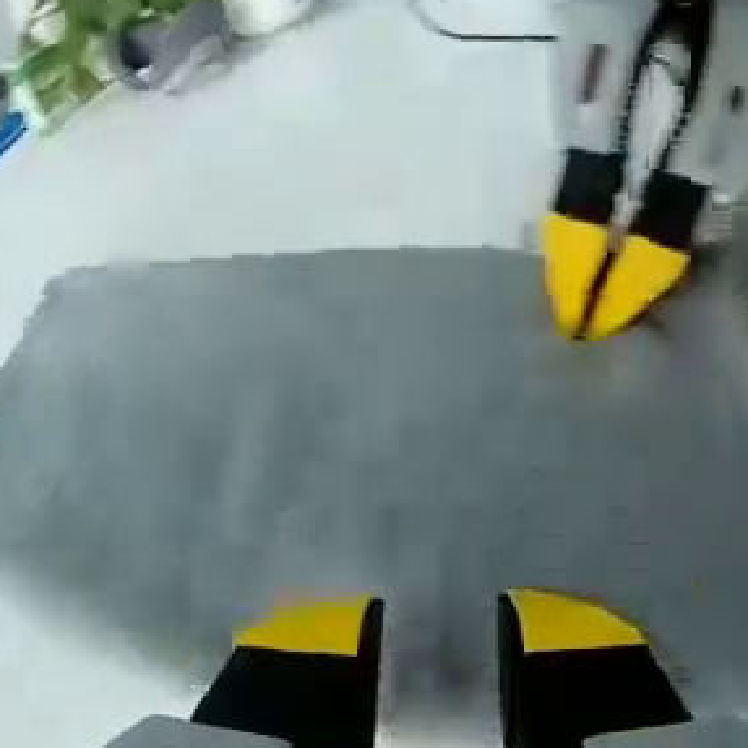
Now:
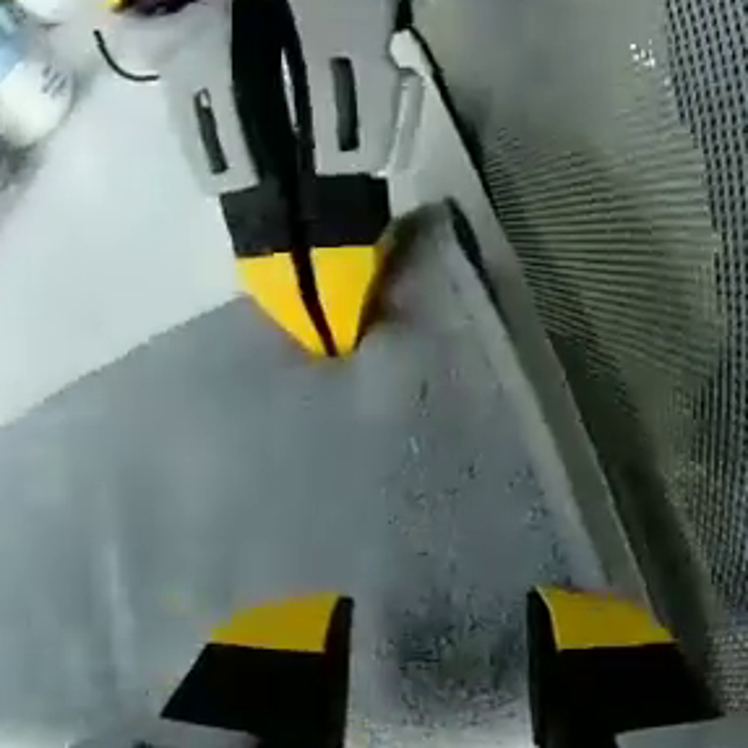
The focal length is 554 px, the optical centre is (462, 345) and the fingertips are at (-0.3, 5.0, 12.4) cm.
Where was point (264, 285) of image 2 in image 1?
[560, 245]
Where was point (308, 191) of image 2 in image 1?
[651, 182]
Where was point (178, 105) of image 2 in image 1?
[569, 49]
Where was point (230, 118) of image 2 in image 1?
[614, 85]
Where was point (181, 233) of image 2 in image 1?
[416, 171]
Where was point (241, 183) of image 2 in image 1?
[595, 147]
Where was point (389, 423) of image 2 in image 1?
[621, 427]
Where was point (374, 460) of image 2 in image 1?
[591, 457]
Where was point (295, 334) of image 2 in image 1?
[558, 304]
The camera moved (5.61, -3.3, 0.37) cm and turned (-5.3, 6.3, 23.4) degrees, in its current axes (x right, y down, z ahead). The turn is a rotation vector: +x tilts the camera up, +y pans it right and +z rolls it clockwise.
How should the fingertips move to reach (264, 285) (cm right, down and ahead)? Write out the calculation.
Same point in image 1: (560, 245)
Lens distortion: small
Corrected for the turn = (560, 245) rotated by (5.3, -6.3, -23.4) degrees = (443, 174)
Disparity in x = 443 - 264 = 179 px
Pixels from centre = 443 - 462 = -19 px
Depth = (focal length * move right - pixels from centre * move ahead) / disparity = (554 * 5.61 - (-19) * 0.37) / 179 = (3107.94 - (-7.03)) / 179 = 3114.97 / 179 = 17.4 cm
Right of the camera ≈ -6.5 cm
Down from the camera ≈ -2.0 cm
From the fingertips = (right, down, depth) - fingertips = (-6.5, -2.0, 17.4) - (-0.3, 5.0, 12.4) = (-6.2, -7.0, 5.0) cm
If I closed now, would that point be between the fingertips? no
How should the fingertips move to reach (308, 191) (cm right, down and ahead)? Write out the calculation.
Same point in image 1: (651, 182)
Lens distortion: too large to triangulate
Depth ≈ 15.3 cm
Right of the camera ≈ -4.5 cm
Down from the camera ≈ -4.5 cm
From the fingertips = (right, down, depth) - fingertips = (-4.5, -4.5, 15.3) - (-0.3, 5.0, 12.4) = (-4.2, -9.5, 2.9) cm
If I closed now, would that point be between the fingertips? no
